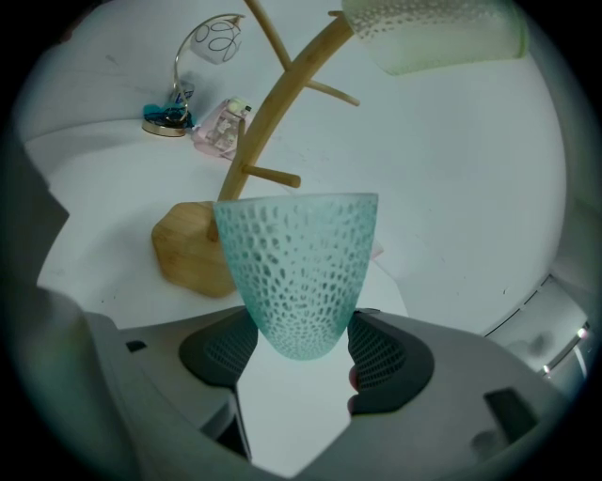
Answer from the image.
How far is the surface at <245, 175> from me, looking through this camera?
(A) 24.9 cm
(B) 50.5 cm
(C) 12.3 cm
(C)
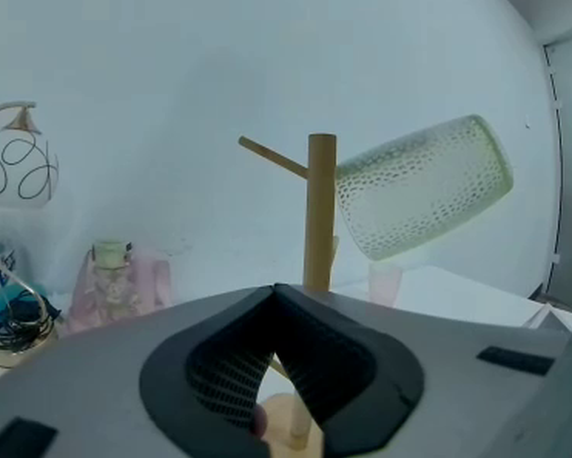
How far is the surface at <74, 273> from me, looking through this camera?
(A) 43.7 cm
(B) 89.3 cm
(A)
